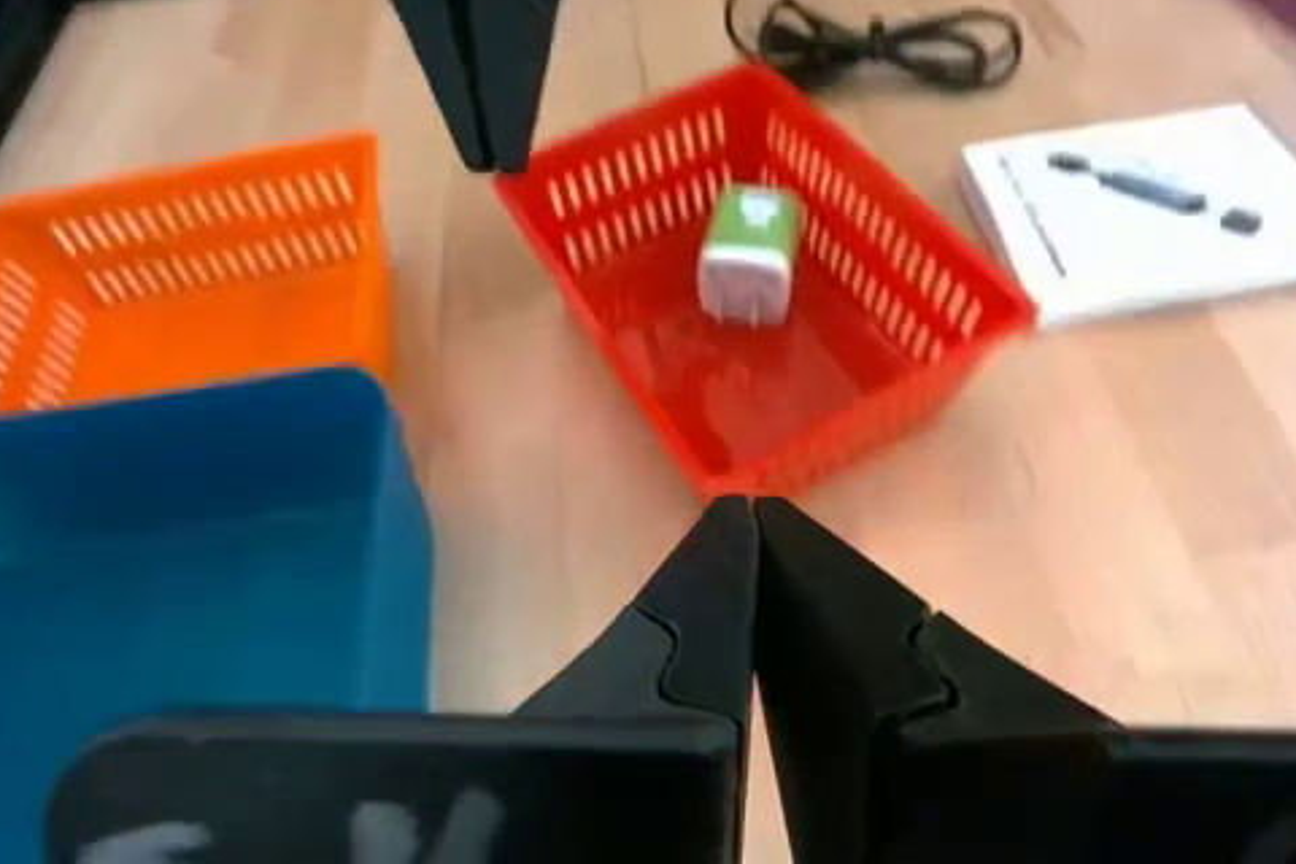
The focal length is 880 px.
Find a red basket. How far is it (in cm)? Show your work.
Position in the image: (773, 400)
Edges: (617, 366), (888, 174)
Size in pixels = √((888 - 617)² + (366 - 174)²) = 332 px
True size ≈ 11.6 cm
Distance = focal length × true size / size in pixels = 880 × 11.6 / 332 = 30.7 cm
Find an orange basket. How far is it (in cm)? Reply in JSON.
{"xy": [160, 282], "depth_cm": 36.1}
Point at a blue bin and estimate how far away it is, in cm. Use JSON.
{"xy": [63, 571], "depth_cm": 29.3}
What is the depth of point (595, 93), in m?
0.426
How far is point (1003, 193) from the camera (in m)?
0.335
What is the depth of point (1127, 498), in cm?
27.3
